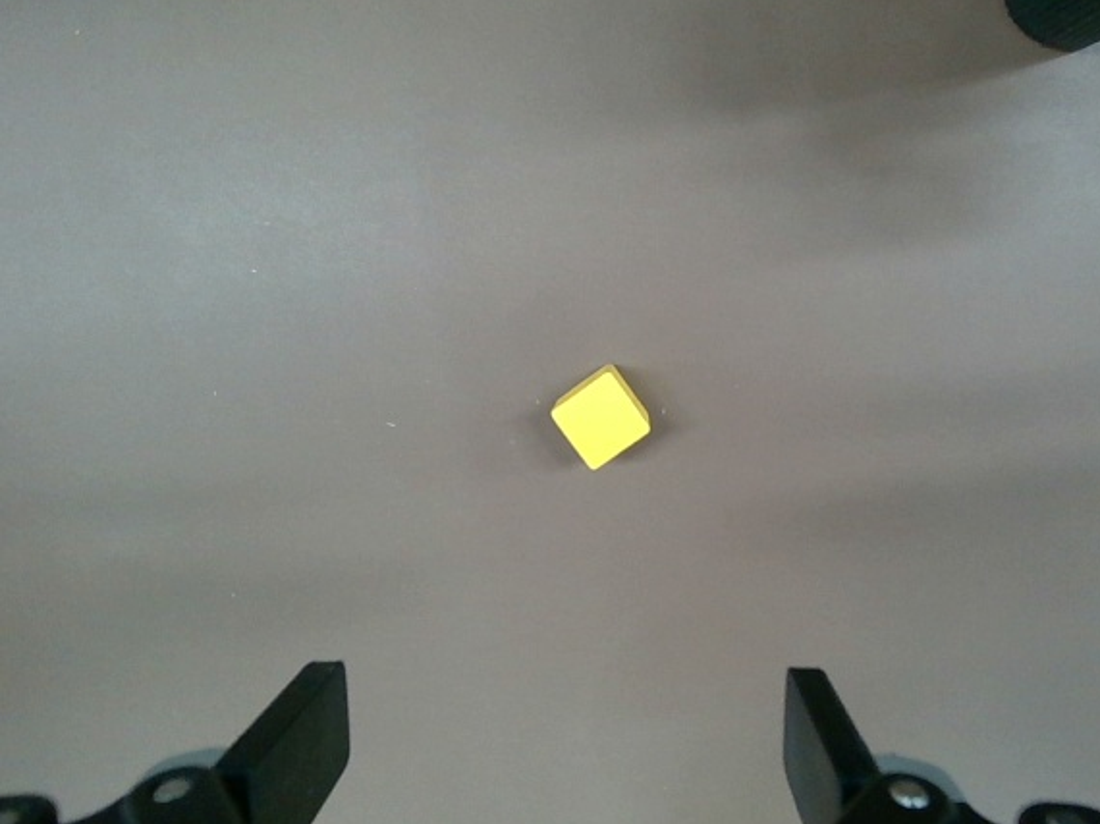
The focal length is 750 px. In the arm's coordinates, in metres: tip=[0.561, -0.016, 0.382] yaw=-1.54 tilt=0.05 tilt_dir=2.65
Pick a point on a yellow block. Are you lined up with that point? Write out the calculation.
Yellow block: at (603, 419)
Going straight down, the gripper lands at: (613, 425)
Error right in the image ≈ -0.007 m
Error up in the image ≈ 0.004 m
Image right, in the arm's axes = (cos(yaw), sin(yaw)) = (cos(-1.54), sin(-1.54)) = (0.031, -1.000)
Image up, in the arm's axes = (-sin(yaw), cos(yaw)) = (1.000, 0.031)
Move = error right × image right + error up × image up = -0.007 × (0.031, -1.000) + 0.004 × (1.000, 0.031) = (0.004, 0.007) m
New position = tip + move = (0.561, -0.016) + (0.004, 0.007) = (0.565, -0.009) m
Length of the move = √(0.004² + 0.007²) = 0.008 m
Lined up (within 0.02 m)? 0.008 < 0.02, so yes
